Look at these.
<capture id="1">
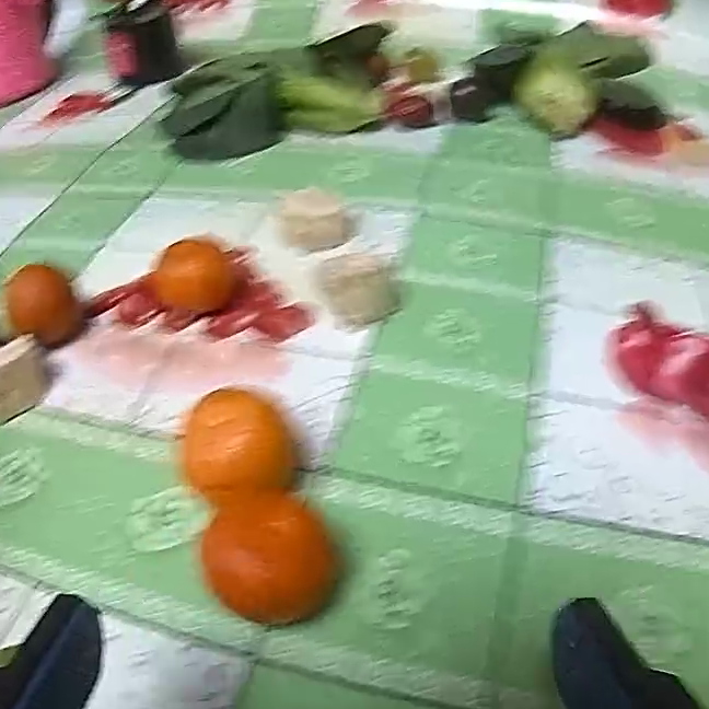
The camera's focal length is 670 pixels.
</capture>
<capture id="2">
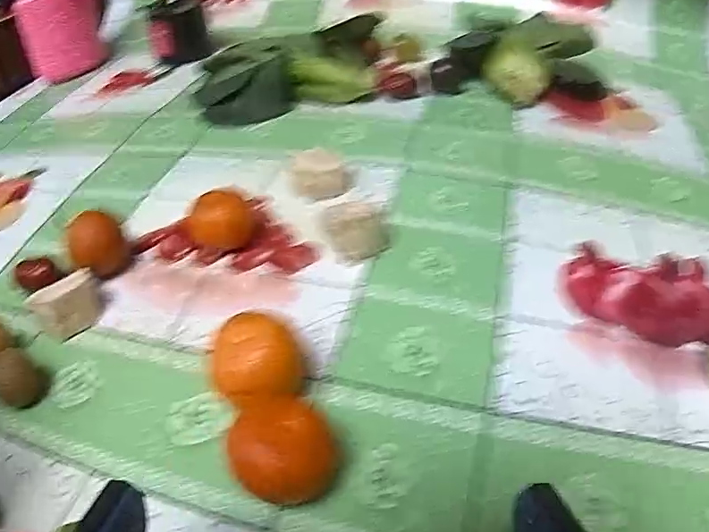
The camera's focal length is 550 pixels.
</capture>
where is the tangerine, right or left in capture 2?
left
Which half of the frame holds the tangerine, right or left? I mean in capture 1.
left
